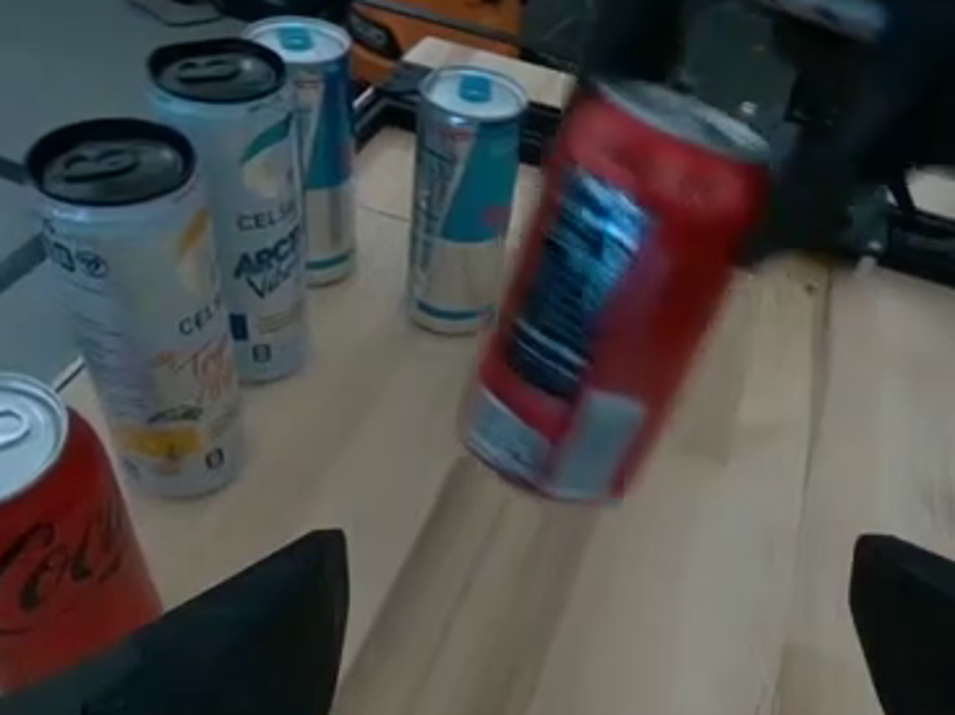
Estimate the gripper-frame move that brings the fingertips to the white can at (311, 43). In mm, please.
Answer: It's 127 millimeters to the left, 95 millimeters up and 357 millimeters forward.
